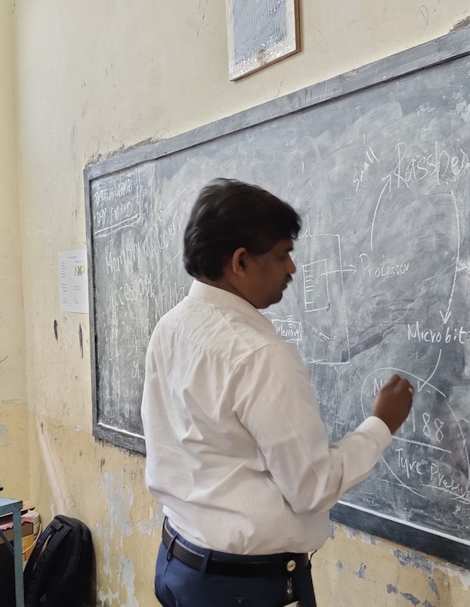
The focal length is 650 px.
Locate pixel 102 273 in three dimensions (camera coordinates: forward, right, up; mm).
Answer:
(2905, -599, 136)

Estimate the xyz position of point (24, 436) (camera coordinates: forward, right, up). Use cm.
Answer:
(379, -125, -79)

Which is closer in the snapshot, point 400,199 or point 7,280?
point 400,199

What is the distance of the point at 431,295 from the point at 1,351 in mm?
2919

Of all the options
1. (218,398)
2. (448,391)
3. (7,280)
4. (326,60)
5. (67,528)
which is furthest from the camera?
(7,280)

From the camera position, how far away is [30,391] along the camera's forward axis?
375 centimetres

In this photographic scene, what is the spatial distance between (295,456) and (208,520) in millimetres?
254

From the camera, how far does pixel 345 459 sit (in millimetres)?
1194

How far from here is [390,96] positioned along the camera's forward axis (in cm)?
159

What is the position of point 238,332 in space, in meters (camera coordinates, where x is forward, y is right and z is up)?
(1.22, 0.01, -0.06)

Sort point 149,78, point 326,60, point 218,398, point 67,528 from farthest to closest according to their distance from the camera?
point 67,528, point 149,78, point 326,60, point 218,398

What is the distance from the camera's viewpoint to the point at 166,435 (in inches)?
55.2

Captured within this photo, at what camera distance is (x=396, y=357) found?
1.59 metres

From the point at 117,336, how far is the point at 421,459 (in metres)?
1.61

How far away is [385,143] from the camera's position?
1.60 meters

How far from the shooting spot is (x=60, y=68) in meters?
3.29

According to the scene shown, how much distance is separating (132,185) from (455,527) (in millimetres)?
1816

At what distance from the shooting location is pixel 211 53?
2.23m

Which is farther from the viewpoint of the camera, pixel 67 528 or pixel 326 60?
pixel 67 528

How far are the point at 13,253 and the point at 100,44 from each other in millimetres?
1438

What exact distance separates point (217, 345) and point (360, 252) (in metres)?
0.61

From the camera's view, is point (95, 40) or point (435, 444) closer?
point (435, 444)

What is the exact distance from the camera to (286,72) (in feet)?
6.26
